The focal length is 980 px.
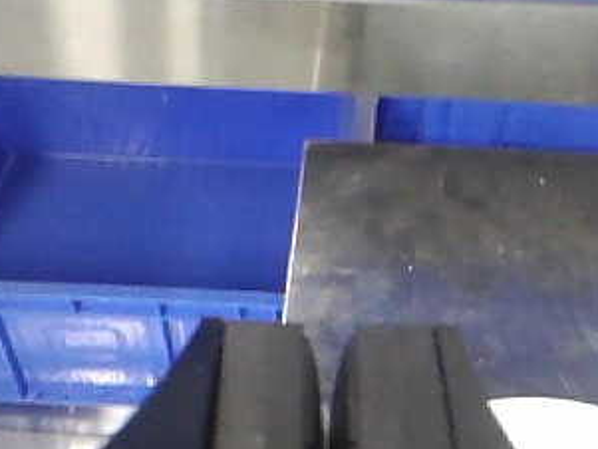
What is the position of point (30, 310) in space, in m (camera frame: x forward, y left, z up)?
(0.793, 0.214, -0.069)

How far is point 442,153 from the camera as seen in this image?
0.528 metres

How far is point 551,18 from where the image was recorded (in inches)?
17.48

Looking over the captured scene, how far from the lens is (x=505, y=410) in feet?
1.330

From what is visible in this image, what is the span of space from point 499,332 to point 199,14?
20.2 centimetres

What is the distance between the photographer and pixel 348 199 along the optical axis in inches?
19.95

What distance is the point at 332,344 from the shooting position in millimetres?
447

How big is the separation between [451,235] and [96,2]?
0.205 meters

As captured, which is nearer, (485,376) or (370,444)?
(370,444)

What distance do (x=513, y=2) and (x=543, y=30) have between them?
2.0cm

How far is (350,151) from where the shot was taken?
0.530 metres

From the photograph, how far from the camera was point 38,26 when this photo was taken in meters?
0.473

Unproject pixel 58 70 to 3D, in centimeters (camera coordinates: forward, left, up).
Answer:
(49.2, 12.1, 7.8)

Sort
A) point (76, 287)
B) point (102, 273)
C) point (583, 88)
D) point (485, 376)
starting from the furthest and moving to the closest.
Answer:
1. point (102, 273)
2. point (76, 287)
3. point (583, 88)
4. point (485, 376)

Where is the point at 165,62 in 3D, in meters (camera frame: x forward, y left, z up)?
(0.484, 0.066, 0.080)

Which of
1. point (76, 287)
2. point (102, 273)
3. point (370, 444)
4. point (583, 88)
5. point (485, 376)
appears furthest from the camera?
point (102, 273)

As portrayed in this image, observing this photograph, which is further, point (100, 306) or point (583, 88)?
point (100, 306)

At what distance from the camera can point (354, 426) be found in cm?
9.7

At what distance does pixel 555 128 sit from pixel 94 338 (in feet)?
1.582

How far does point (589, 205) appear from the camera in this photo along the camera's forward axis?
0.499 m

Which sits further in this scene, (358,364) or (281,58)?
(281,58)

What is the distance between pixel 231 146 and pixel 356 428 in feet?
3.245

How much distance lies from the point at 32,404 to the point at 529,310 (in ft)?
1.873
